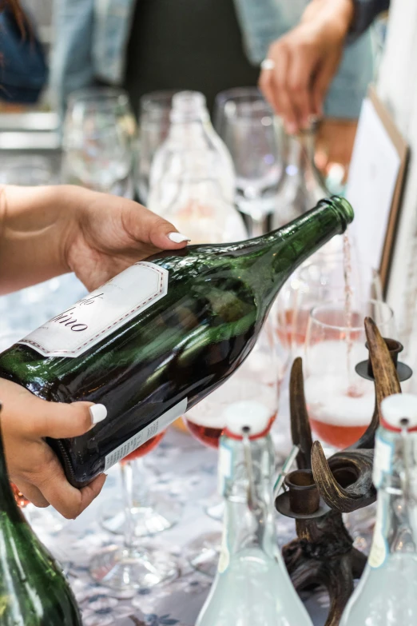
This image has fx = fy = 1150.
> Report the longest visible dimension of the bottle label at (100, 313). Round it. Tell me briefly.
About 11 cm, I think.
> How wide does the hand have to open to take the wine glass at (212, 426)? Round it. Tell me briefly.
Looks like 8 cm.
> longest dimension the wine glass at (212, 426)
Round it. Tell me briefly.
Around 22 cm, longest side.
